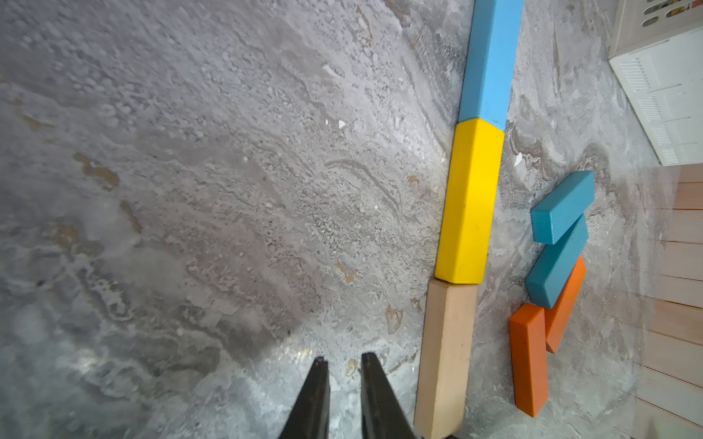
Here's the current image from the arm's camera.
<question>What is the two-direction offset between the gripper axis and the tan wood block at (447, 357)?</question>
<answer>Right: 59 millimetres, down: 39 millimetres.</answer>
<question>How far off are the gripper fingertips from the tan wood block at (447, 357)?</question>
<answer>77 millimetres.</answer>
